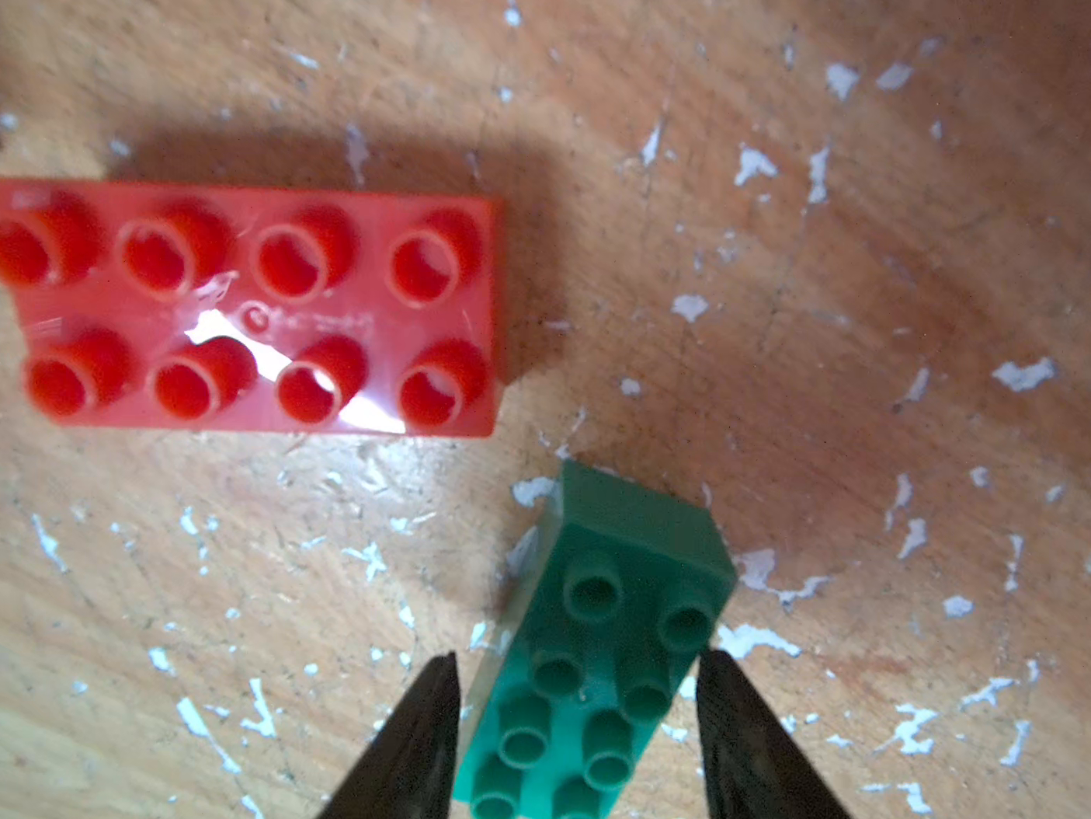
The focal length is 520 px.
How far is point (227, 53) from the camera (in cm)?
7.6
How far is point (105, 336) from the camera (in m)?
0.071
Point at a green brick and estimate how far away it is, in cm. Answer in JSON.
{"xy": [627, 579], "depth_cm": 8.4}
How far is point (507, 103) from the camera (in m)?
0.079
